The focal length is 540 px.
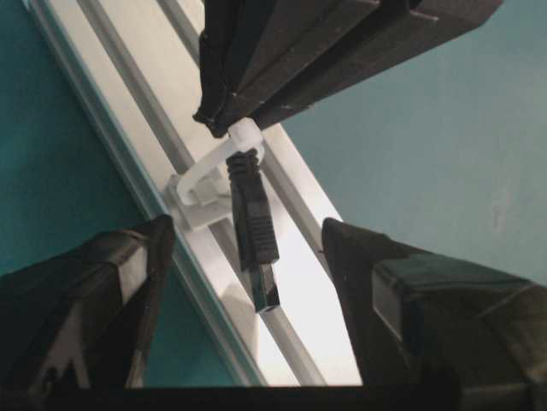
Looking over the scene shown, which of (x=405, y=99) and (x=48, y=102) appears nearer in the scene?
(x=48, y=102)

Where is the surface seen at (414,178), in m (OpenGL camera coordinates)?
(0.070, 0.010, -0.251)

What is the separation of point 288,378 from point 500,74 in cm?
21.0

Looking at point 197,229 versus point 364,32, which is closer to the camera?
point 364,32

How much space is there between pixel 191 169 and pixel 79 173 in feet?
0.210

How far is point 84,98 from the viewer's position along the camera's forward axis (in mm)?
210

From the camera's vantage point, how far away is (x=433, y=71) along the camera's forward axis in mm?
278

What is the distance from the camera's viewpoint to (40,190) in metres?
0.201

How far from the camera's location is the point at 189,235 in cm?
18.1

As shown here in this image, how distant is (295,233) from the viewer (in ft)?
0.631

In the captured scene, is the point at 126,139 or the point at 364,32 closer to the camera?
the point at 364,32

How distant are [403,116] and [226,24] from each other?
0.491 feet

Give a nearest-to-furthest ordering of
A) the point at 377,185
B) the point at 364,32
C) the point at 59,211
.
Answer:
1. the point at 364,32
2. the point at 59,211
3. the point at 377,185

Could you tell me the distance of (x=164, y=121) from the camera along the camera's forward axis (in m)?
0.197

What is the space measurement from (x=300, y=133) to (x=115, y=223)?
8.9 cm

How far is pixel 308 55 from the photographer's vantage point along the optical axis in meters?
0.124

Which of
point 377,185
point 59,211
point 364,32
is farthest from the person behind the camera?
point 377,185

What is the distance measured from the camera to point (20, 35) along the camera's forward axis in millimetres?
223

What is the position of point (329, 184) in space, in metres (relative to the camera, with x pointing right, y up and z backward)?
(0.029, 0.007, -0.236)

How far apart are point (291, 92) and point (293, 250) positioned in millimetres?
65

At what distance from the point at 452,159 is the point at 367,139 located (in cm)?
4.5

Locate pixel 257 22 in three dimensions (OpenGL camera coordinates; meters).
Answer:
(-0.001, 0.037, -0.114)

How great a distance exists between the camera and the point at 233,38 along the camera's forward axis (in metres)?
0.130
